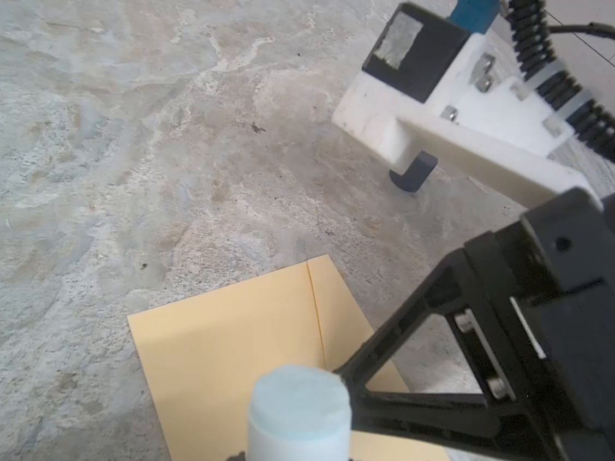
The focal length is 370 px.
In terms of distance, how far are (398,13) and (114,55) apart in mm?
203

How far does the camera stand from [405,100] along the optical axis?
0.449ft

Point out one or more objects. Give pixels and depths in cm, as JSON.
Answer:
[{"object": "glue stick", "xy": [298, 438], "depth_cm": 6.8}]

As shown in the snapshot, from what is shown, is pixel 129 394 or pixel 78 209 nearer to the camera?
pixel 129 394

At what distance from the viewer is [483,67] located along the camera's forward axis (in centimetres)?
13.5

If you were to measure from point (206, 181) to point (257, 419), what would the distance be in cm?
16.3

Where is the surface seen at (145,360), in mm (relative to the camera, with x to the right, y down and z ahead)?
(-67, 50, 142)

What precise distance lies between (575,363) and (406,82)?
9.8 cm

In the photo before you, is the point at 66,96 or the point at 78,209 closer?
the point at 78,209

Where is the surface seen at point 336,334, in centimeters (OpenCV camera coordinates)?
(1.4, 5.0, 18.2)

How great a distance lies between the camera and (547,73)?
0.130m

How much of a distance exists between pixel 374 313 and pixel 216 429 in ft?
0.330

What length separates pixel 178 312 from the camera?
0.160 m

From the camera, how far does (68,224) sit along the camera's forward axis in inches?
6.57

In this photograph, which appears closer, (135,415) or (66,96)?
(135,415)

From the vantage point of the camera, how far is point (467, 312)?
11.7cm

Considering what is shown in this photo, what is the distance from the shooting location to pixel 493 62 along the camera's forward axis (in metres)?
0.134

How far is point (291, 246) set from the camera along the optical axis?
208mm
